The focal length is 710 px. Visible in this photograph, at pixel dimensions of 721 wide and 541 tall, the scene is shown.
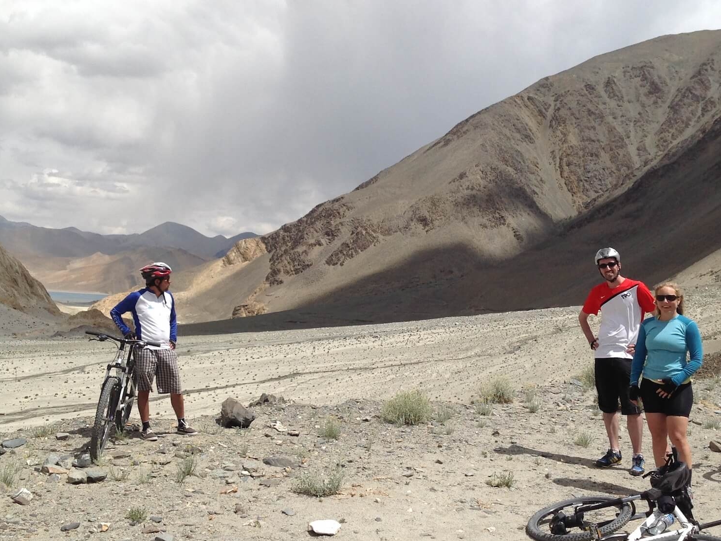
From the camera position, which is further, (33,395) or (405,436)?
(33,395)

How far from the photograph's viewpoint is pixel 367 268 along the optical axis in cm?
7050

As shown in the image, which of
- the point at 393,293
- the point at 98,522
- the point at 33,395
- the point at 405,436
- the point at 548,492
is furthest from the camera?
the point at 393,293

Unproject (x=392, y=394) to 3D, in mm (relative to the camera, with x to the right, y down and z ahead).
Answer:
(653, 2563, 14756)

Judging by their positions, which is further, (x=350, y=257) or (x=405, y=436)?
(x=350, y=257)

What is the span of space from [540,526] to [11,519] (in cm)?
381

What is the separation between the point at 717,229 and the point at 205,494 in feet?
162

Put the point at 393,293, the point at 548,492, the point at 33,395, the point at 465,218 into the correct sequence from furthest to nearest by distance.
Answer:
the point at 465,218, the point at 393,293, the point at 33,395, the point at 548,492

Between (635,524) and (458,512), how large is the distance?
1285 mm

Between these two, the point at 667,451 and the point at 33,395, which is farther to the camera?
the point at 33,395

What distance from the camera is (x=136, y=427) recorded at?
7.82 m

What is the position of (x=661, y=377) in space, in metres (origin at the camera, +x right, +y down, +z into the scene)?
(2.27, 0.81, 5.43)

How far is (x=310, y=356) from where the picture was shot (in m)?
21.6

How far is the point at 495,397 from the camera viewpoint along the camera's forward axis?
1052 centimetres

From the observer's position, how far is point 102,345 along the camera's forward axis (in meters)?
25.6

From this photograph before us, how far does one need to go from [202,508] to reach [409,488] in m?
1.78

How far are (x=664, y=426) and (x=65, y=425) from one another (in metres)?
6.58

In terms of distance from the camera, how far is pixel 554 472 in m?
6.79

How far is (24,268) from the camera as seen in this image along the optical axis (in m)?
43.2

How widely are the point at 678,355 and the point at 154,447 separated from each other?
192 inches

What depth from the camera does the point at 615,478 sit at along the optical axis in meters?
6.58

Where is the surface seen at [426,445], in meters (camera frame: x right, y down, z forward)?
(0.70, 1.88, 7.66)

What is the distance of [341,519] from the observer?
5381 millimetres
